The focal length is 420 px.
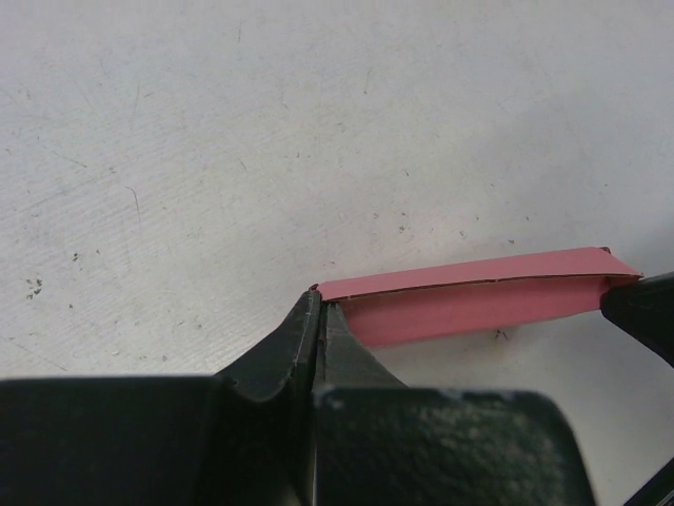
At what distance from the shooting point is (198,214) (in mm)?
248

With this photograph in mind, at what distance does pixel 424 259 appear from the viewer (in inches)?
9.90

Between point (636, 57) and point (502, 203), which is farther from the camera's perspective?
point (636, 57)

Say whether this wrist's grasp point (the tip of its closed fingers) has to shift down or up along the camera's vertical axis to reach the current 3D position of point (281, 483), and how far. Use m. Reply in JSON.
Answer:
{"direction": "down", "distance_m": 0.020}

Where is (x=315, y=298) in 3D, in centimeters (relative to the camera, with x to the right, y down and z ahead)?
(-0.6, 1.4, 13.8)

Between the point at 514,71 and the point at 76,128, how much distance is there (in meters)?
0.307

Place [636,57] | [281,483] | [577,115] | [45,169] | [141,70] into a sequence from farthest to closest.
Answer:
[636,57] > [577,115] > [141,70] > [45,169] > [281,483]

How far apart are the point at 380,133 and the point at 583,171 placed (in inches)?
5.64

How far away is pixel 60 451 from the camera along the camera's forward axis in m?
0.030

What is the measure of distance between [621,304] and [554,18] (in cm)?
27.8

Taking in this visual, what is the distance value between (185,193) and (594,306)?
22.2cm

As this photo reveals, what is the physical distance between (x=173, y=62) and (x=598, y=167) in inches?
11.92

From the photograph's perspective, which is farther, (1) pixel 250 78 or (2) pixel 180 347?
(1) pixel 250 78

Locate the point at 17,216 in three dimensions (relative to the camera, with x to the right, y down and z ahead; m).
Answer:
(-0.184, -0.024, 0.237)

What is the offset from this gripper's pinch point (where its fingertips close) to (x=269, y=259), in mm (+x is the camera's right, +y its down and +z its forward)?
(-33, -16, 93)

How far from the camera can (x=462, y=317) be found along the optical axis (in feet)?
0.541

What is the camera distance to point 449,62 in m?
0.304

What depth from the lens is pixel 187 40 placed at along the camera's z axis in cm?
28.9

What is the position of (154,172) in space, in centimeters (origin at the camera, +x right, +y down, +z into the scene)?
(-11.1, -5.3, 25.4)

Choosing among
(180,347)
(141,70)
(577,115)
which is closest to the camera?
(180,347)

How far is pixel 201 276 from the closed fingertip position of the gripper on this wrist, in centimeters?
11.2

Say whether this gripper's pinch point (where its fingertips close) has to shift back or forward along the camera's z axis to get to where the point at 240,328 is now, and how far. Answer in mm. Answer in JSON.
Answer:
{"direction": "forward", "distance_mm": 79}

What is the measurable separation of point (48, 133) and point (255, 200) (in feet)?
0.448

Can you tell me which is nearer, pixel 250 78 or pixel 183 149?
pixel 183 149

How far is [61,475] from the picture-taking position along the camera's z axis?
0.095ft

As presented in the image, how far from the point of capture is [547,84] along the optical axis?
0.305 meters

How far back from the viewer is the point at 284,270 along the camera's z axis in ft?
0.791
